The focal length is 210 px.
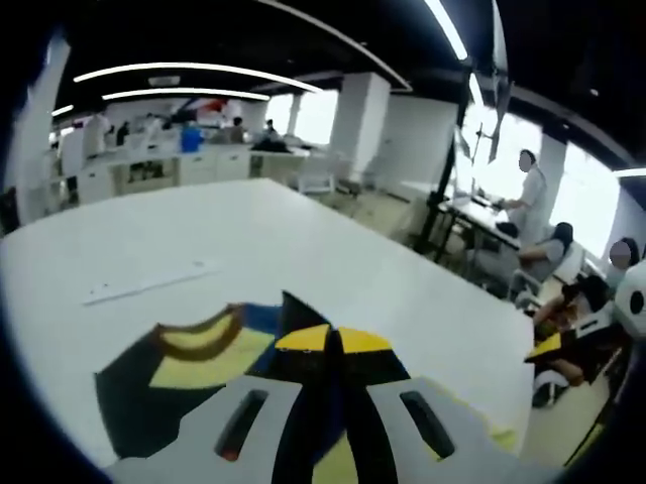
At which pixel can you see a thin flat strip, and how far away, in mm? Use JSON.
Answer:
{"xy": [151, 282], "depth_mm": 256}

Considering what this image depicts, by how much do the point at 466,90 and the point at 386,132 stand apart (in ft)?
14.38

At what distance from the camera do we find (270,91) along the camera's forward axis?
18.250ft

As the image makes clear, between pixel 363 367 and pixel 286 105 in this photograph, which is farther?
pixel 286 105

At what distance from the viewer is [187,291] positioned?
269 mm

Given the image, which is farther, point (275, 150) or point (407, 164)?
point (407, 164)

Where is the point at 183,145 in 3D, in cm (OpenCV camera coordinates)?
(-147.9, -91.7, 162.0)

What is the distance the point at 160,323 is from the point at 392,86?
5.32m

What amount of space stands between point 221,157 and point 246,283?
2.03 meters

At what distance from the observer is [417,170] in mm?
4132

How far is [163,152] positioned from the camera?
147.5cm

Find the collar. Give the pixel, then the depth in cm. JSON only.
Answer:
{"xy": [197, 338], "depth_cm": 20.4}

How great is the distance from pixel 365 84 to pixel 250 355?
460.4 cm

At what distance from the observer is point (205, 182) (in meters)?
1.83

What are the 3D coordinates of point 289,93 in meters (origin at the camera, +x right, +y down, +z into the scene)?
(-1.289, -4.410, 5.397)

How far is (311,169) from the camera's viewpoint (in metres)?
2.40

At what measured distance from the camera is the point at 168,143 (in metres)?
1.47

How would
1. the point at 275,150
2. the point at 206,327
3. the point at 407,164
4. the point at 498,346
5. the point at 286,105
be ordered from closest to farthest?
the point at 206,327 → the point at 498,346 → the point at 275,150 → the point at 407,164 → the point at 286,105

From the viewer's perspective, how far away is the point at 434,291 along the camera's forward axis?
0.40 metres
